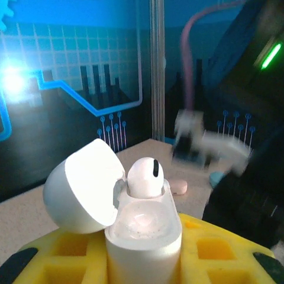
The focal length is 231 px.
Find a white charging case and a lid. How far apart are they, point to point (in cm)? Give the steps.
White charging case: pixel (144, 242), depth: about 5.6 cm
Lid: pixel (82, 186), depth: about 5.8 cm
Difference in the image plane: about 2.1 cm
Depth difference = 5.8 - 5.6 = 0.2 cm
Straight-line distance = sqrt(difference in the image plane^2 + depth difference^2) = sqrt(2.1^2 + 0.2^2) = 2.1 cm
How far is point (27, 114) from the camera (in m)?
0.583
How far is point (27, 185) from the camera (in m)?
0.622
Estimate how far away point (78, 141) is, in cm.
71.1
